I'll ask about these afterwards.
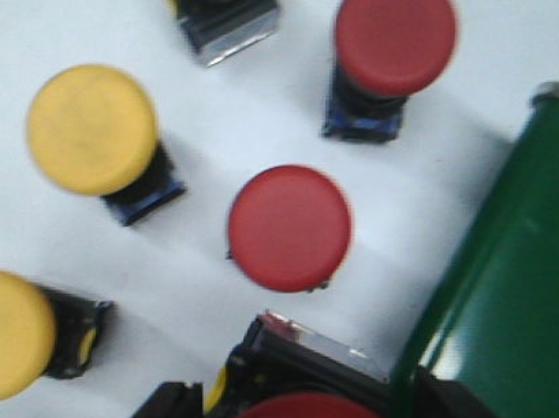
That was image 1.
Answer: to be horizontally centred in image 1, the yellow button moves right.
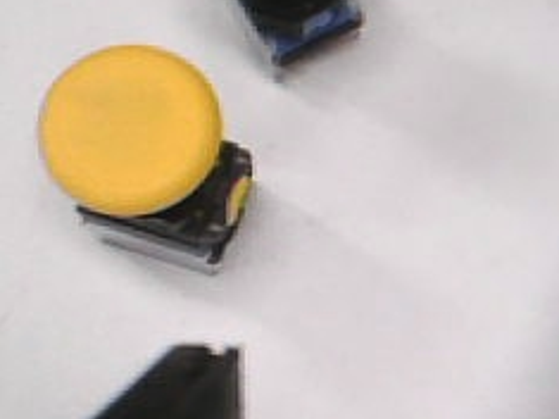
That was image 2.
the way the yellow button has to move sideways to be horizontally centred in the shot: right.
